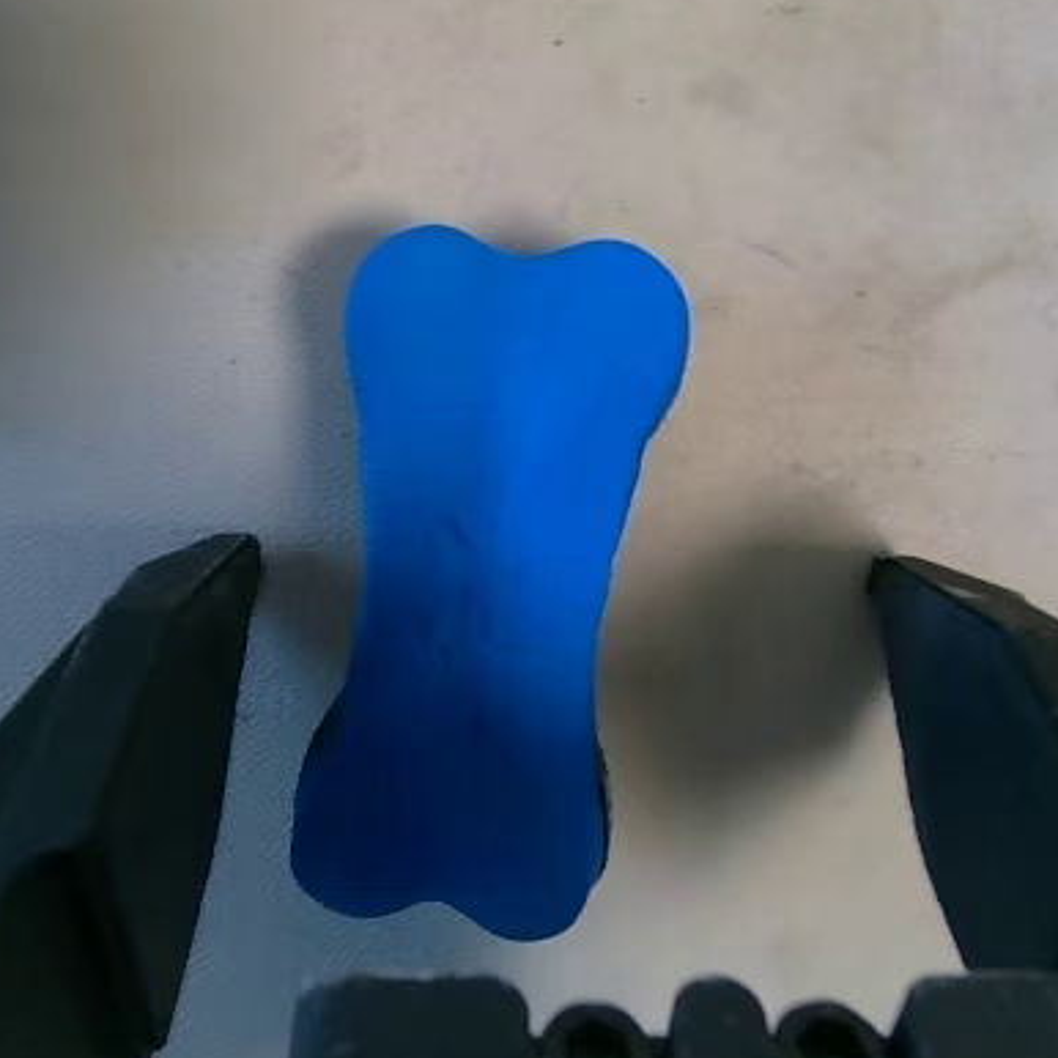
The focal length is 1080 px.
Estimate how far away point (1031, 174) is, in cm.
12.2
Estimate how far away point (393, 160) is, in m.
0.123
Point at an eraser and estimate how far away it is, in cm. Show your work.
Pixel: (486, 604)
Edges: (456, 910), (524, 253)
Span in pixels = sqrt((524 - 456)^2 + (910 - 253)^2) = 661 px
Physical span: about 7.0 cm
Distance from the camera = focal length * physical span / span in pixels = 1080 * 7.0 / 661 = 11.4 cm
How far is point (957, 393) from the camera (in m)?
0.125
